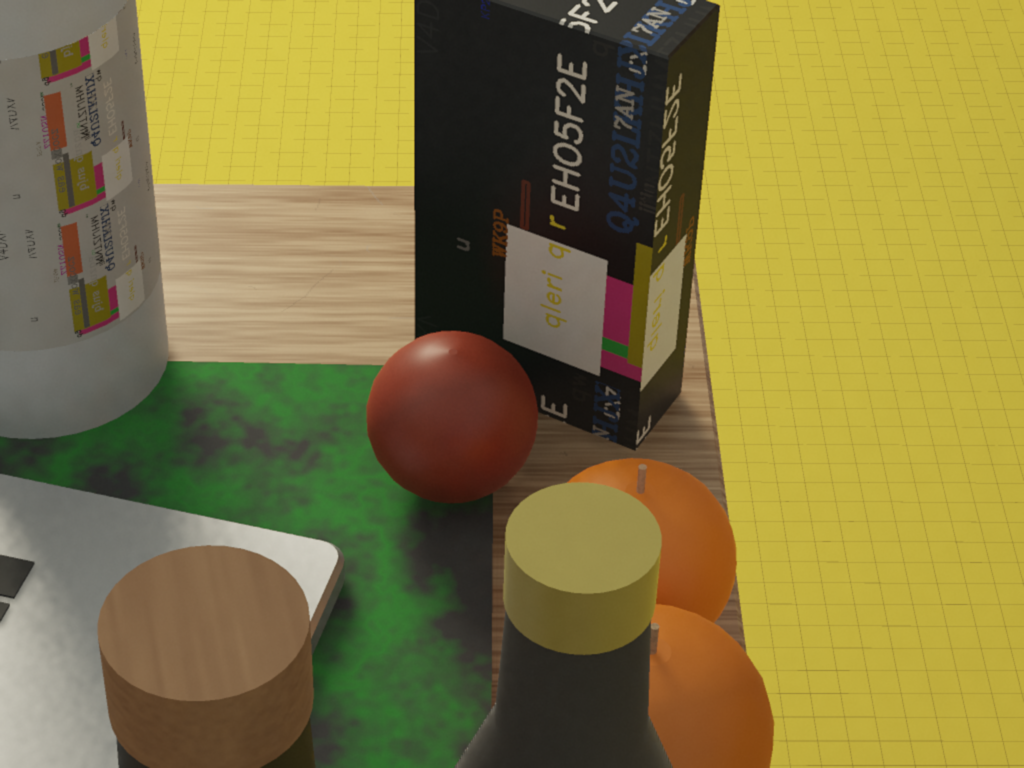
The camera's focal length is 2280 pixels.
Let me know the depth of the box at (564, 192). (Unit: m) approximately 0.74 meters
What's the 3D distance pixel (967, 39) to the box at (564, 192)? (Unit: m) approximately 1.79 meters
Need the closer of pixel (902, 720) and the ball at (452, 417) to the camera. the ball at (452, 417)
Let me know whether pixel (751, 312) is farther from the camera than 3 meters. no
Say which is nearer to the lens: pixel (954, 346) or pixel (703, 764). pixel (703, 764)
How far away from the viewer does pixel (147, 12) sit? (Unit: m) approximately 2.44 meters
